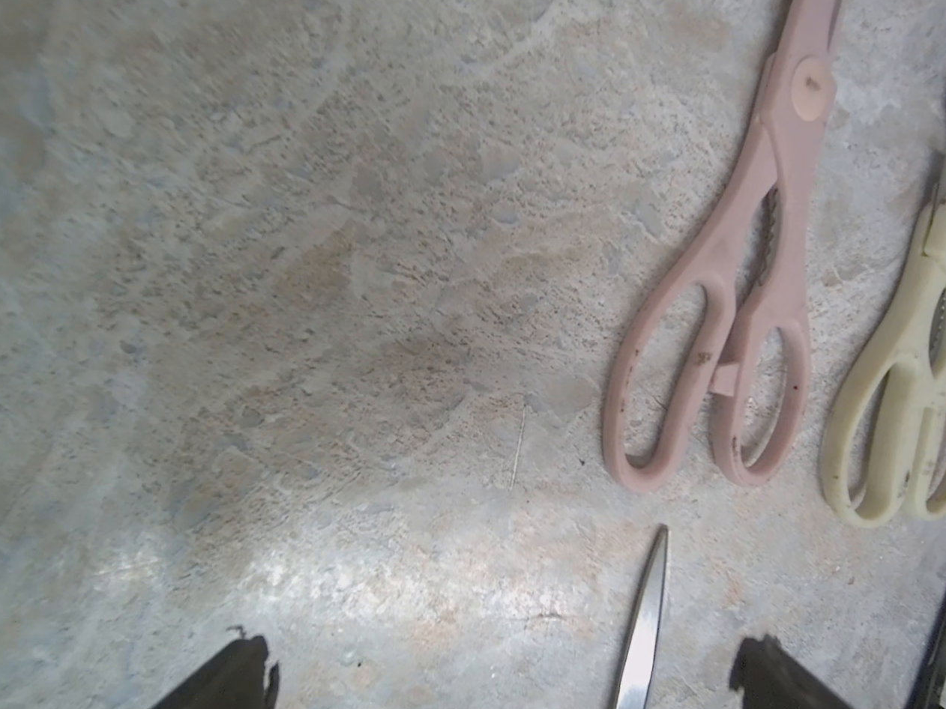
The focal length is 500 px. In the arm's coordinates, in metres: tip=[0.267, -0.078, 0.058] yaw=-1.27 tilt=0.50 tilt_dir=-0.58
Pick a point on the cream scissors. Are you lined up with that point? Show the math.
Cream scissors: at (917, 359)
Where the gripper would land: (440, 542)
Gap right in the picture ≈ 0.176 m
Gap up in the picture ≈ 0.040 m
Picture right, in the arm's axes = (cos(yaw), sin(yaw)) = (cos(-1.27), sin(-1.27)) = (0.296, -0.955)
Picture up, in the arm's axes = (-sin(yaw), cos(yaw)) = (0.955, 0.296)
Move = gap right × picture right + gap up × picture up = 0.176 × (0.296, -0.955) + 0.040 × (0.955, 0.296) = (0.090, -0.156) m
Target = tip + move = (0.267, -0.078) + (0.090, -0.156) = (0.357, -0.234) m
Distance to move = √(0.090² + (-0.156)²) = 0.180 m
Lined up (within 0.02 m)? 0.180 ≥ 0.02, so no
